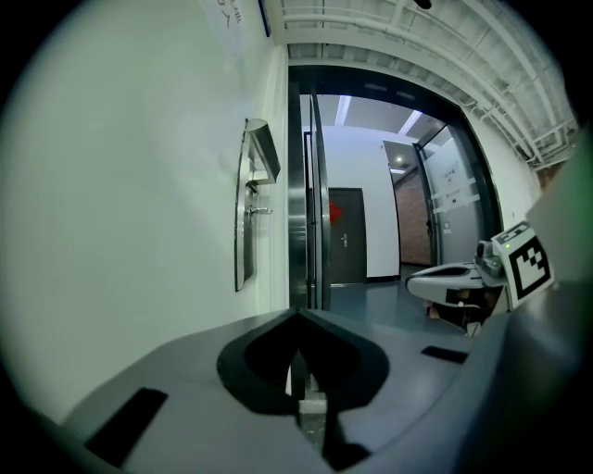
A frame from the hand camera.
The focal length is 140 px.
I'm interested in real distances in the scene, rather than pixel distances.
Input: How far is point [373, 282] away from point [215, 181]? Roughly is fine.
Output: 347cm
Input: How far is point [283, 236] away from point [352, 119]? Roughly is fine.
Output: 444cm
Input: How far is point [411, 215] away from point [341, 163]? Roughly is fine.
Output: 237cm
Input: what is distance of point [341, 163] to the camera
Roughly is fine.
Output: 314cm
